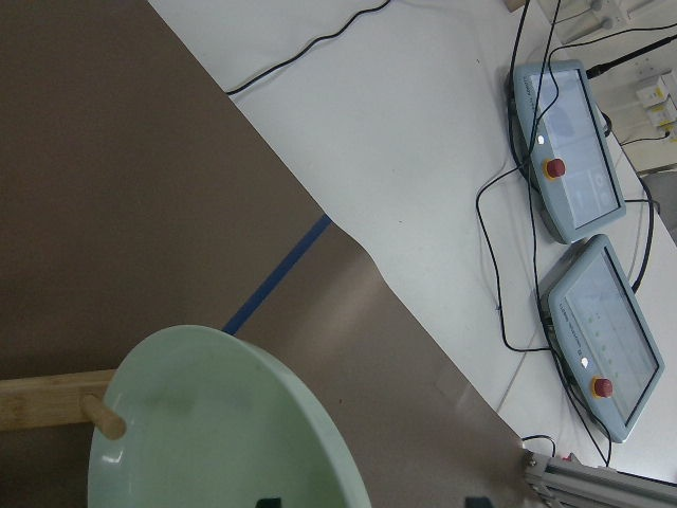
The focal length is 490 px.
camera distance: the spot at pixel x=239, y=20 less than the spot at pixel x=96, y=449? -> No.
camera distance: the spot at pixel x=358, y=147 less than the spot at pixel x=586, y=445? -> Yes.
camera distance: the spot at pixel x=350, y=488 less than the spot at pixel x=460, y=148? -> Yes.
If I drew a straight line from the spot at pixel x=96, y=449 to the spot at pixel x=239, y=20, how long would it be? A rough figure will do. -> Approx. 46 cm.
